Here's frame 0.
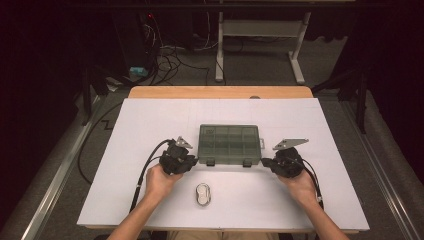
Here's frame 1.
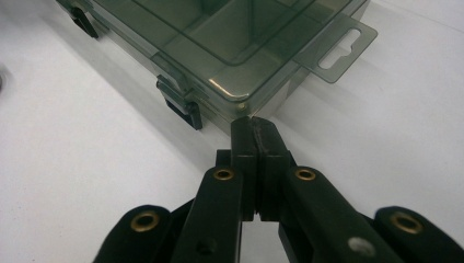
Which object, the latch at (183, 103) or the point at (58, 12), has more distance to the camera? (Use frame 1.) the point at (58, 12)
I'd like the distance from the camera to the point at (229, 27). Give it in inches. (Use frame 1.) approximately 5.0 inches
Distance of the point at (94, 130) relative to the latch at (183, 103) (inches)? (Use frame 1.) approximately 2.8 inches
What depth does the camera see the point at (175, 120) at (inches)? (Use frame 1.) approximately 5.8 inches
